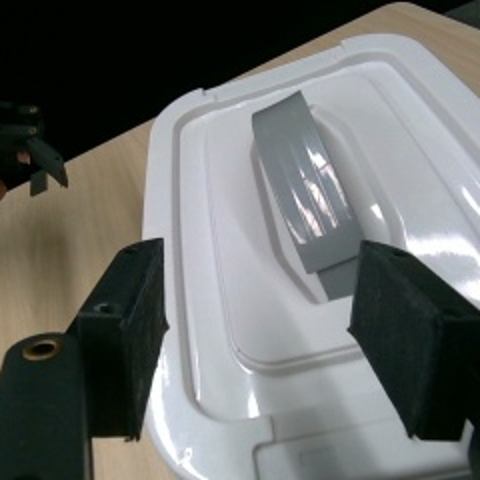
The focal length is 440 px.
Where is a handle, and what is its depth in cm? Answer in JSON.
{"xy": [305, 189], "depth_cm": 17.6}
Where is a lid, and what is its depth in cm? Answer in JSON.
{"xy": [435, 181], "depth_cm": 19.2}
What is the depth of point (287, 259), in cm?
18.2
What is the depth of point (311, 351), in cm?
14.9
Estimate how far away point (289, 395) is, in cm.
14.5
